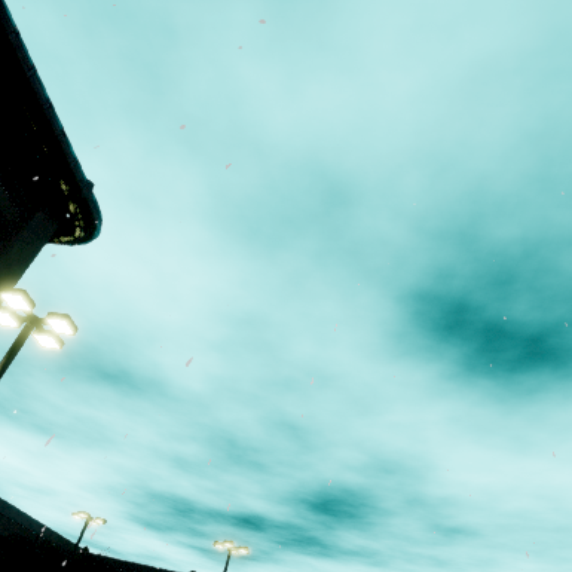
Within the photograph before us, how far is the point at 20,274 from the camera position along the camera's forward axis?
45.7 feet

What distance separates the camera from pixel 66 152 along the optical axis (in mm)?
14029

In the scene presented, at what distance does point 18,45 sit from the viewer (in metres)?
12.1

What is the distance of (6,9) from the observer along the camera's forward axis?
11788 millimetres
